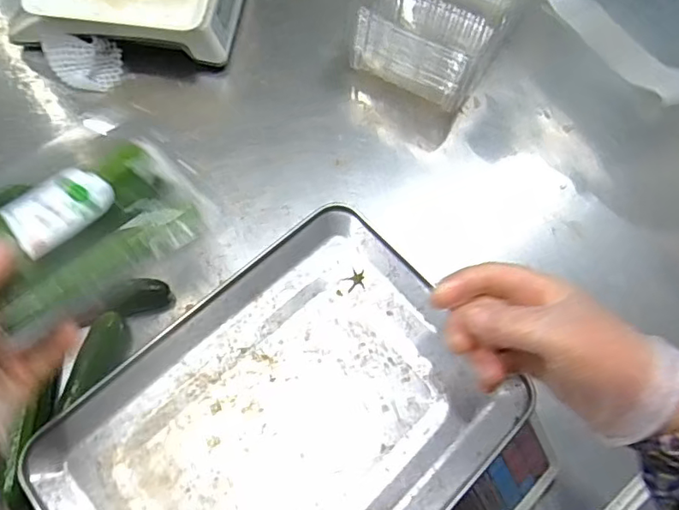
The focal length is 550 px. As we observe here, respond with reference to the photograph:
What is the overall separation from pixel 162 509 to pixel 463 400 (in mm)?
240

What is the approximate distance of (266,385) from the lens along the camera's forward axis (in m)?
0.442

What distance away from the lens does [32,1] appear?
0.606m

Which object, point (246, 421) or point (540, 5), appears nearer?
point (246, 421)

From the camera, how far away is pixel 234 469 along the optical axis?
16.45 inches

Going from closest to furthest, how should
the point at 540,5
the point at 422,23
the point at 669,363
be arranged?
the point at 669,363
the point at 422,23
the point at 540,5

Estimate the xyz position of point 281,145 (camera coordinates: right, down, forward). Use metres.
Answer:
(-0.072, -0.136, 0.668)

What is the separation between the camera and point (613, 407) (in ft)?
0.985

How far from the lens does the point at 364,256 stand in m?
0.479

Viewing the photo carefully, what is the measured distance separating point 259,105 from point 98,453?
1.471 feet

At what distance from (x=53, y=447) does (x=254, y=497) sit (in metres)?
0.154

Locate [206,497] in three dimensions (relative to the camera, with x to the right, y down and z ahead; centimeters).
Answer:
(-9.7, 17.7, 41.0)

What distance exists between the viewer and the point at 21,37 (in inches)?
25.73

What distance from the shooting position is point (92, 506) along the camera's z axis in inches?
15.83

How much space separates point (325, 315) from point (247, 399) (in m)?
0.092

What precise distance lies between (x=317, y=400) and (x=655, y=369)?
24.3 centimetres

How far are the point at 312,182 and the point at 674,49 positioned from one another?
0.515 meters

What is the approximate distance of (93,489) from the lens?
0.407 meters

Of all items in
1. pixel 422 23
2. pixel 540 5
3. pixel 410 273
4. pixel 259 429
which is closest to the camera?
pixel 259 429

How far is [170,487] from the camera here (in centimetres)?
41.2

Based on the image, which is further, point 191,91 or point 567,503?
point 191,91

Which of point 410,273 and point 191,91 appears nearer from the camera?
point 410,273

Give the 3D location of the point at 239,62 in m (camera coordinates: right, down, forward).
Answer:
(-0.131, -0.252, 0.701)
